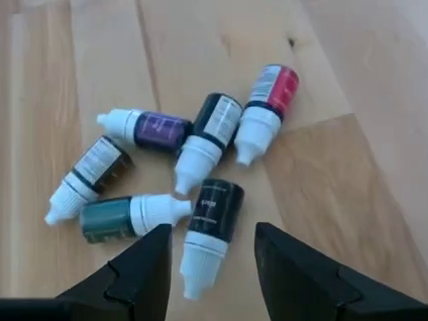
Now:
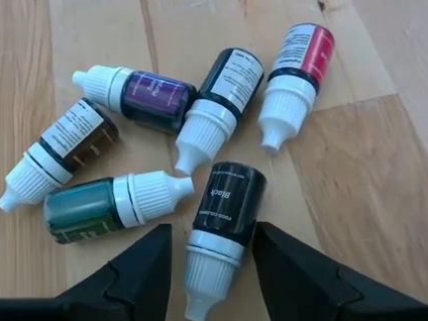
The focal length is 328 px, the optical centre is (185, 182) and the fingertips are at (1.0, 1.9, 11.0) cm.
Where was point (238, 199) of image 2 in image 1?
[222, 207]
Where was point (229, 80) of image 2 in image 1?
[215, 120]
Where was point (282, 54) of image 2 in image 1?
[255, 88]
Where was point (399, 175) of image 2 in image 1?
[353, 180]
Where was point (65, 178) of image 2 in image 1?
[93, 197]
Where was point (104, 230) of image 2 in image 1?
[121, 237]
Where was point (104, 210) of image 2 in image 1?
[122, 222]
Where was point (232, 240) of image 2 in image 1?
[218, 238]
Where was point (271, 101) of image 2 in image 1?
[244, 127]
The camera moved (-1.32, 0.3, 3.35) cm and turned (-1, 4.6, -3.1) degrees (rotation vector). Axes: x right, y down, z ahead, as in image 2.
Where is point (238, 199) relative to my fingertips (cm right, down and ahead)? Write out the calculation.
In image 1: (222, 207)
Lens distortion: small
Without the rotation = (222, 207) rotated by (1, -4.6, 3.1) degrees = (194, 202)
Shift in x = 194 - 238 = -44 px
Pixels from centre = 194 - 185 = 9 px
Depth = (focal length × move right - pixels from centre × move ahead) / shift = (328 × (-1.32) - 9 × 3.35) / (-44) = (-432.96 - 30.15) / (-44) = -463.11 / (-44) = 10.5 cm
Right of the camera = (x - centre x) × depth / focal length = (238 - 185) × 10.5 / 328 = 1.7 cm
Down from the camera = (y - centre y) × depth / focal length = (199 - 182) × 10.5 / 328 = 0.5 cm
Offset = (right, down, depth) - fingertips = (1.7, 0.5, 10.5) - (1.0, 1.9, 11.0) = (0.7, -1.4, -0.5) cm
Would closing now pinch that exact spot? maybe
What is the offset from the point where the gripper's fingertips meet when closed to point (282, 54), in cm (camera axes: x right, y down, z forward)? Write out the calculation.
In image 1: (255, 88)
Lens distortion: small
Without the rotation = (255, 88) rotated by (1, -4.6, 3.1) degrees = (233, 86)
Shift in x = 233 - 282 = -49 px
Pixels from centre = 233 - 185 = 48 px
Depth = (focal length × move right - pixels from centre × move ahead) / shift = (328 × (-1.32) - 48 × 3.35) / (-49) = (-432.96 - 160.8) / (-49) = -593.76 / (-49) = 12.1 cm
Right of the camera = (x - centre x) × depth / focal length = (282 - 185) × 12.1 / 328 = 3.6 cm
Down from the camera = (y - centre y) × depth / focal length = (54 - 182) × 12.1 / 328 = -4.7 cm
Offset = (right, down, depth) - fingertips = (3.6, -4.7, 12.1) - (1.0, 1.9, 11.0) = (2.6, -6.6, 1.1) cm
Would closing now pinch that exact spot? no
